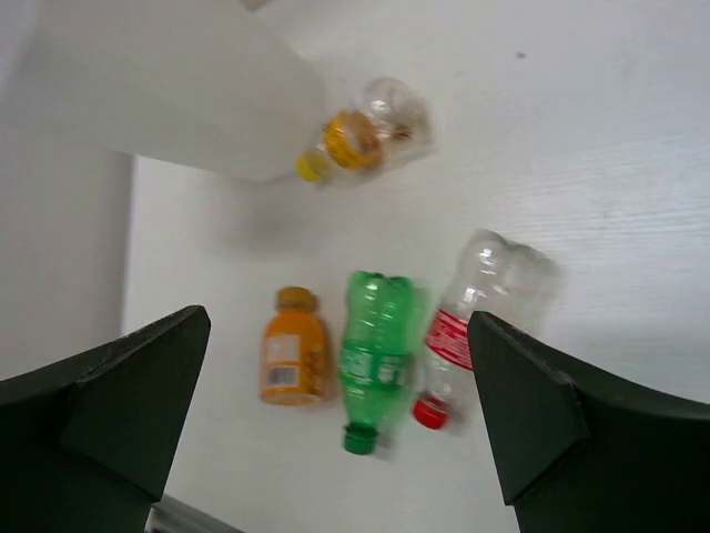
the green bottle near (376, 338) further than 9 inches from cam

yes

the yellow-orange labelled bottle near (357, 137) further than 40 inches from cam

no

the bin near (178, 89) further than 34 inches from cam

no

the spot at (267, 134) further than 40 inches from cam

no

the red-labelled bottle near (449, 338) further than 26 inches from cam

no

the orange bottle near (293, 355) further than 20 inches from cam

no

